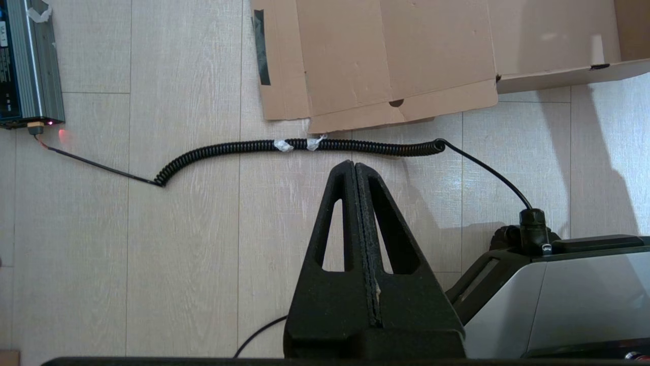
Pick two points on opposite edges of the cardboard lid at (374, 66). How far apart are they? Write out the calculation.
Actual span ≈ 39.2 cm
Edge pixels: (260, 66), (494, 66)
Apparent span = 494 - 260 = 234 px
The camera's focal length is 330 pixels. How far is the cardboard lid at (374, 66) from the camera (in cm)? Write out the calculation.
Depth = focal length * actual span / apparent span = 330 * 39.2 / 234 = 55.3 cm
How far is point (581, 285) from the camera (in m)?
0.353
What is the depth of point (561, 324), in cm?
35.3
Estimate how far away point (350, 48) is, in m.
0.574
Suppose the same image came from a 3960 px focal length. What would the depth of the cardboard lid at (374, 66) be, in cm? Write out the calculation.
Depth = focal length * actual span / apparent span = 3960 * 39.2 / 234 = 663.4 cm
